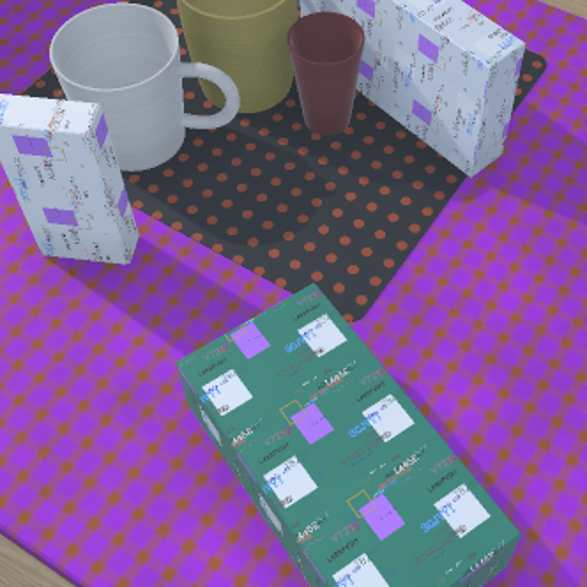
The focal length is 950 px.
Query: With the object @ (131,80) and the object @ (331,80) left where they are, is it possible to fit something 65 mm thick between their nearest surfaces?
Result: no
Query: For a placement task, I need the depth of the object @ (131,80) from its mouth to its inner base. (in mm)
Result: 84
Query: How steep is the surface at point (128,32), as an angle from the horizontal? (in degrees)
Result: 86
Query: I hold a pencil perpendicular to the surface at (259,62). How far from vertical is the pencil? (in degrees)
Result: 86
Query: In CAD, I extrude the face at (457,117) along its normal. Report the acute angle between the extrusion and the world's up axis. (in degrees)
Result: 90
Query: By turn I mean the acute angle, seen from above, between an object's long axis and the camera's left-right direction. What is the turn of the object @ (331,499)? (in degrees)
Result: 57
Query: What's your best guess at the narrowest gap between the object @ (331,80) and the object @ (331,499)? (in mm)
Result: 167
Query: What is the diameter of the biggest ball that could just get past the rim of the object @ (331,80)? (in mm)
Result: 52
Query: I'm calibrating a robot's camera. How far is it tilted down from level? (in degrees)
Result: 57
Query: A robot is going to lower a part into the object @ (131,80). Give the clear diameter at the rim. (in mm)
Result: 85
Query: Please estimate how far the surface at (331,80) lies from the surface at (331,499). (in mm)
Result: 308
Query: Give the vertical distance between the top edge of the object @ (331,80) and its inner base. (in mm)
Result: 75
